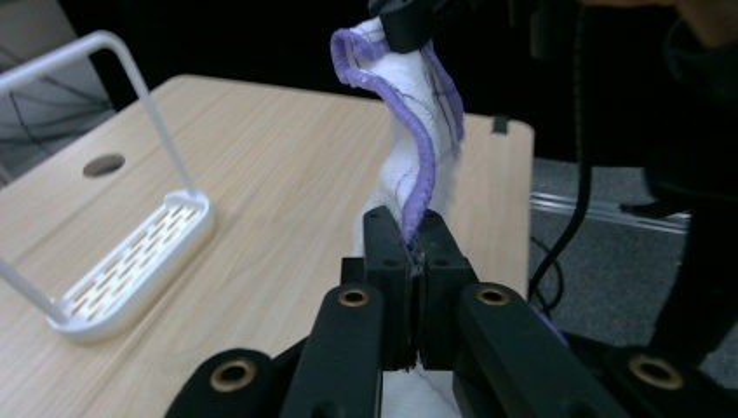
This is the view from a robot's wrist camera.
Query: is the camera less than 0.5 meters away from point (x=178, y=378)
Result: yes
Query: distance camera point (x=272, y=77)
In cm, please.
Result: Estimated at 125.9 centimeters.
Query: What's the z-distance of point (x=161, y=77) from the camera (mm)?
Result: About 1346 millimeters.
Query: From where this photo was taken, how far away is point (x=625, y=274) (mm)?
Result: It's 1072 millimeters away.
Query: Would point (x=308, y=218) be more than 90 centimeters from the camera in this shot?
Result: no
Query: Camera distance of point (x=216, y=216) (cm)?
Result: The camera is 40.9 centimeters from point (x=216, y=216).
